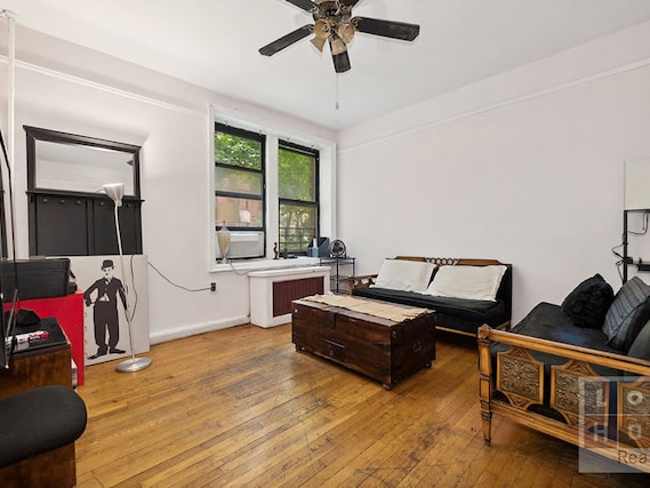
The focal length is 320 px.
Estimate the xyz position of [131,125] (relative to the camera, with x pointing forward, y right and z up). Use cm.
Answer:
(327, -198, 122)

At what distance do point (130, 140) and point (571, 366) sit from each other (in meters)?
3.96

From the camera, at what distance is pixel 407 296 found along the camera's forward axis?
11.8 ft

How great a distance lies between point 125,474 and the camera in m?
1.55

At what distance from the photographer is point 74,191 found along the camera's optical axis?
9.46 feet

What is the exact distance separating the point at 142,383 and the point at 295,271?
221 centimetres

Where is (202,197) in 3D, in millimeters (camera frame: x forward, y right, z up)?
(3795, -1461, 560)

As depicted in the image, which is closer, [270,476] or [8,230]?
[270,476]

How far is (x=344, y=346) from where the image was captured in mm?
2645

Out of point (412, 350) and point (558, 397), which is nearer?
point (558, 397)

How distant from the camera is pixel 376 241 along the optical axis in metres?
4.83

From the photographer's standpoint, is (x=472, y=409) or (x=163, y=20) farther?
(x=163, y=20)

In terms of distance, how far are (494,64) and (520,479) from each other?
11.9 ft

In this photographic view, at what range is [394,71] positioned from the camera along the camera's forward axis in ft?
11.3

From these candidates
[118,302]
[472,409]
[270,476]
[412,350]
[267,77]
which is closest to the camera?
[270,476]

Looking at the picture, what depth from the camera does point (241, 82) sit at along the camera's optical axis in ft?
12.2

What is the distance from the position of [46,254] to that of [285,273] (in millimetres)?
2377

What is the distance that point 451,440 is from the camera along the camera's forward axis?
1.78 meters

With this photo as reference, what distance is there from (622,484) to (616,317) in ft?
3.26

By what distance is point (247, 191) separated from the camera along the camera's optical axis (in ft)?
14.7

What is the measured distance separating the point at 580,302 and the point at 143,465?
3.08 m

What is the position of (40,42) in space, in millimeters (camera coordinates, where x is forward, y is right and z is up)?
(2749, -2452, 1733)

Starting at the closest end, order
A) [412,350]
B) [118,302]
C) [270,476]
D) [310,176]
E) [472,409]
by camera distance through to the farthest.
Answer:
[270,476], [472,409], [412,350], [118,302], [310,176]
